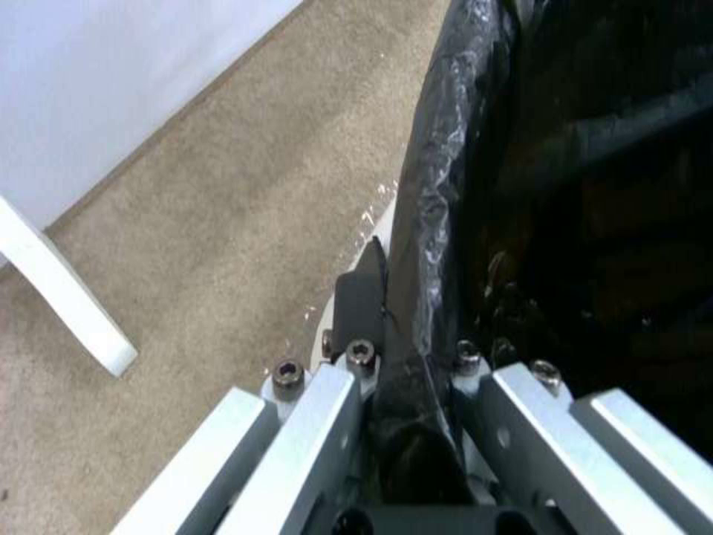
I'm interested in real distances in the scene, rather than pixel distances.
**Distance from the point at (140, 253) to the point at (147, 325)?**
approximately 2.4 inches

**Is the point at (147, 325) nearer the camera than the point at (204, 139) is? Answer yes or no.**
yes

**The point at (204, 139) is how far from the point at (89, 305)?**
approximately 7.7 inches

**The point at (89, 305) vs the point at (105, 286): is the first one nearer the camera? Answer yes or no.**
yes

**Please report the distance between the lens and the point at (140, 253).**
approximately 15.1 inches

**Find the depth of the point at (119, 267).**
approximately 14.8 inches

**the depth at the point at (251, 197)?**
approximately 16.8 inches

